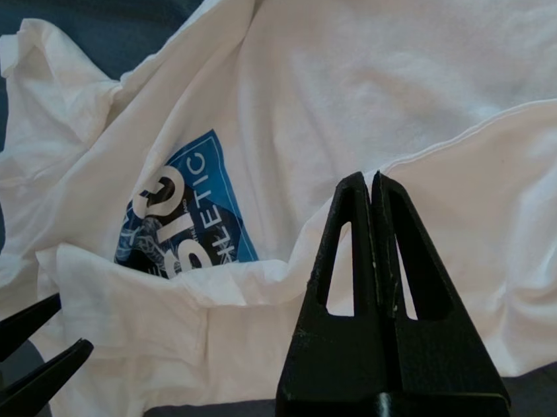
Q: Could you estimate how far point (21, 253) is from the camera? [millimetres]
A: 447 millimetres.
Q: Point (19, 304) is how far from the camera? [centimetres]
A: Roughly 45.2 centimetres.
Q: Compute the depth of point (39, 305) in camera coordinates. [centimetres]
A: 38.0 centimetres or so.
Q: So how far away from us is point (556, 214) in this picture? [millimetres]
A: Its depth is about 184 millimetres.
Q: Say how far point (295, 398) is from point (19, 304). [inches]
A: Around 18.3 inches, point to point.
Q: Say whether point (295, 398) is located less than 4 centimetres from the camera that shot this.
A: no
